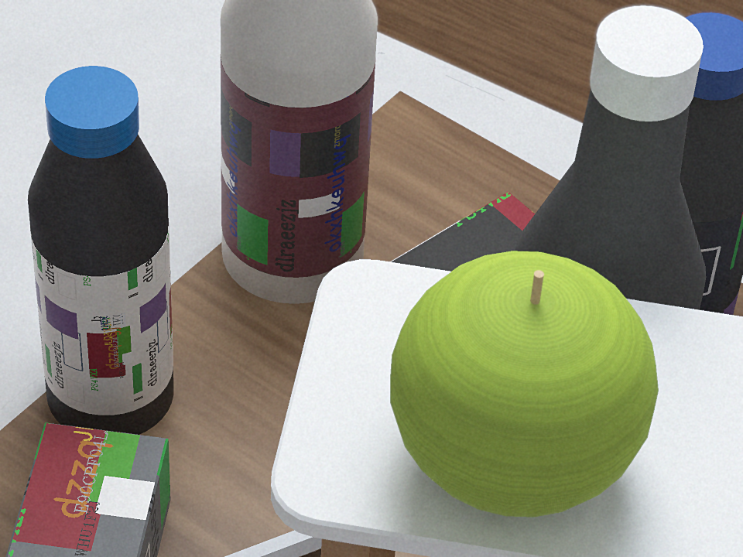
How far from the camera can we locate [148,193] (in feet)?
2.479

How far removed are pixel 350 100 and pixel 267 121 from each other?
0.030 meters

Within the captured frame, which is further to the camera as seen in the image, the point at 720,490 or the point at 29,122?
the point at 29,122

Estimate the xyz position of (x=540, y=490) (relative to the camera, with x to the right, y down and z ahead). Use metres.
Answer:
(0.043, 0.054, 0.580)

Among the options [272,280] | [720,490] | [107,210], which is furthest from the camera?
[272,280]

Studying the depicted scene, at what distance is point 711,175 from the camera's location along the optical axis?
2.562 feet

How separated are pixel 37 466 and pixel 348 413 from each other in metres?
0.176

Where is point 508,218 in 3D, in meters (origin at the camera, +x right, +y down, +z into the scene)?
(0.051, -0.022, 0.846)

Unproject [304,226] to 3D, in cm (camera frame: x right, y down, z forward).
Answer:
(-2.5, -1.9, 84.6)

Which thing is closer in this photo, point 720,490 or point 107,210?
point 720,490

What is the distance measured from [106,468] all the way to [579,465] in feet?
0.801

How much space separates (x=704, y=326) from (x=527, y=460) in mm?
112

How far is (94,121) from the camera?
2.386 feet

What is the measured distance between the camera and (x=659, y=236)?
67.6cm

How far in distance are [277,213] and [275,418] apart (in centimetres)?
7.6

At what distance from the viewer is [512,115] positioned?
956 mm

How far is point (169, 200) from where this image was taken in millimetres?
913

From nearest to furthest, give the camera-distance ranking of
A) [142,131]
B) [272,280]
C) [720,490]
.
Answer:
[720,490] → [272,280] → [142,131]

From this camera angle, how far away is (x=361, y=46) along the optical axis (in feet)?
2.612

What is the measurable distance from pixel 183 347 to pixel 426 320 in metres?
0.287

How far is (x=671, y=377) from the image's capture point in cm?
64.9

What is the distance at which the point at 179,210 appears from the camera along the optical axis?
910mm
